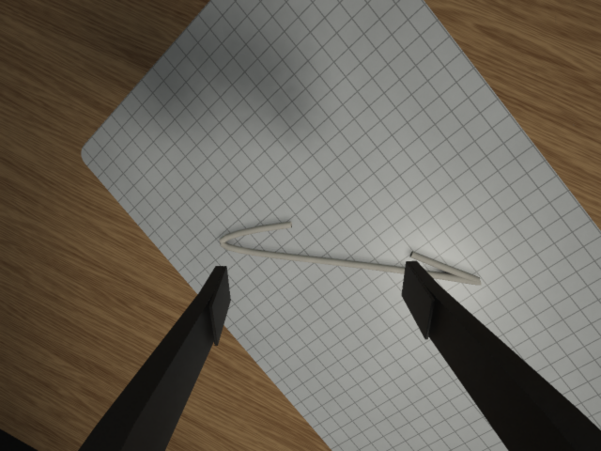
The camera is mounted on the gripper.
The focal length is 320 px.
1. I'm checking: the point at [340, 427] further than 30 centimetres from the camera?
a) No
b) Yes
b) Yes
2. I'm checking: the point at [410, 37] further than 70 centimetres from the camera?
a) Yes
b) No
b) No
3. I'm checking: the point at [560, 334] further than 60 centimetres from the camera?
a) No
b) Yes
a) No
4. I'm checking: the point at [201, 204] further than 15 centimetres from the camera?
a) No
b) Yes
b) Yes
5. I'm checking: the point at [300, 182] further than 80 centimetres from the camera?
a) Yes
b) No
b) No
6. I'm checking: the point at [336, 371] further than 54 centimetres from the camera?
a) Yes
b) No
b) No
